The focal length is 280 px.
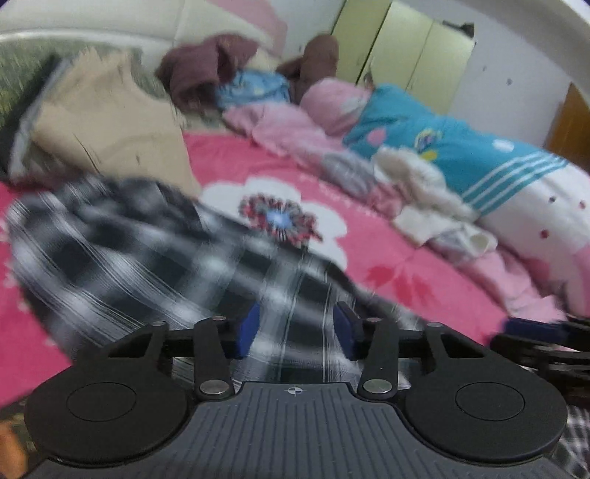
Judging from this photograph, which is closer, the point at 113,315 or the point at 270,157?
the point at 113,315

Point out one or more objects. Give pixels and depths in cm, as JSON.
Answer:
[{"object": "crumpled white garment", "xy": [428, 199], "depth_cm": 53.1}, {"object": "shirt", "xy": [122, 251], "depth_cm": 19.3}, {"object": "tan folded garment", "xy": [107, 122], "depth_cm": 27.2}, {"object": "pink sheet", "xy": [387, 258], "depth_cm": 42.1}, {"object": "yellow wardrobe", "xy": [406, 48], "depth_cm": 148.7}, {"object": "rolled blue-and-pink quilt", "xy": [461, 155], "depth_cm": 55.3}]

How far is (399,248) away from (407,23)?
6.315ft

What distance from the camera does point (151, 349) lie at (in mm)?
73

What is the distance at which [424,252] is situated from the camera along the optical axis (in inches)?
19.42

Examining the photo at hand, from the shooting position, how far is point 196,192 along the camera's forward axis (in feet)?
1.216

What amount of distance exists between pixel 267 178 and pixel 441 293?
36.3 centimetres

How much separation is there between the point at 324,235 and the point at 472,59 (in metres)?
2.409

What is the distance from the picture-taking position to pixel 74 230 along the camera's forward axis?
178mm

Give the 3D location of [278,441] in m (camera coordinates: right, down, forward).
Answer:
(-0.004, 0.039, 0.044)

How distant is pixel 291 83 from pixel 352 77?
3.670ft

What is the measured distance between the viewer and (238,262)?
247 mm

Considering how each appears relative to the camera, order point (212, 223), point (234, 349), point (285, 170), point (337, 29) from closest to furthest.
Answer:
point (234, 349) < point (212, 223) < point (285, 170) < point (337, 29)

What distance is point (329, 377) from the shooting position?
7.42 inches

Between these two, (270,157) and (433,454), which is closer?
(433,454)

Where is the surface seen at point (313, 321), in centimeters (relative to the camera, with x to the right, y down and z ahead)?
(1.5, 6.9, 23.7)

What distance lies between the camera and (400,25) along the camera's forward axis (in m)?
1.409

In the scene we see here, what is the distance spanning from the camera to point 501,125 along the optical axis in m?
1.689
